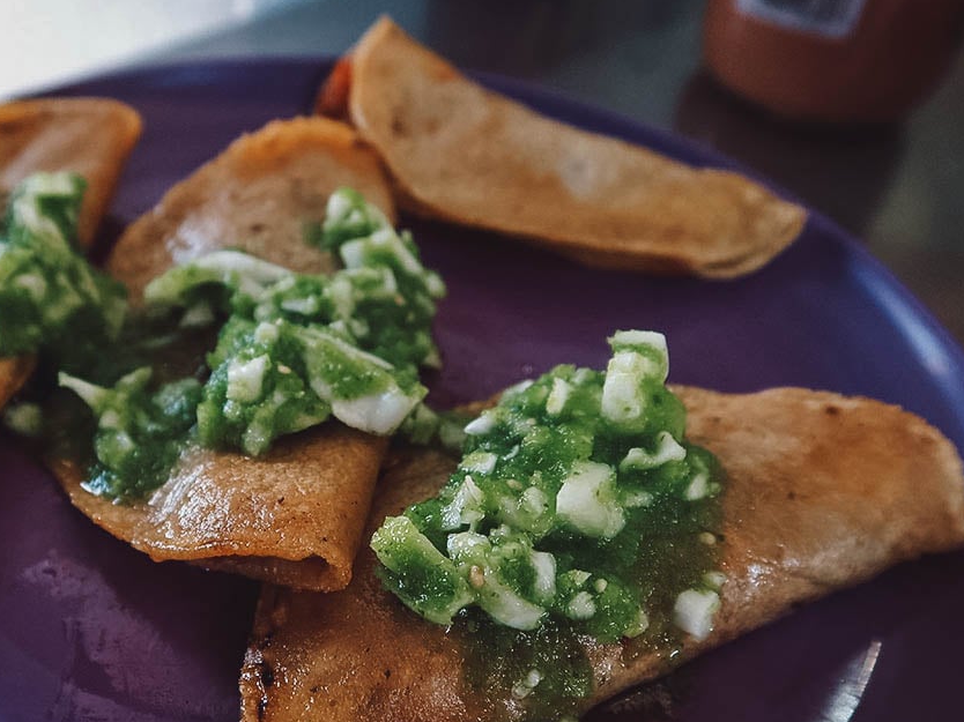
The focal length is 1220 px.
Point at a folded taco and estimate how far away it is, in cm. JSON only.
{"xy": [575, 571], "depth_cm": 19.1}
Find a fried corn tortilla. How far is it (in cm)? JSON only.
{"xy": [772, 560], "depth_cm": 20.5}
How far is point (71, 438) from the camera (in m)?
0.231
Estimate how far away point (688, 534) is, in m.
0.205
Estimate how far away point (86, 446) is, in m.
0.229
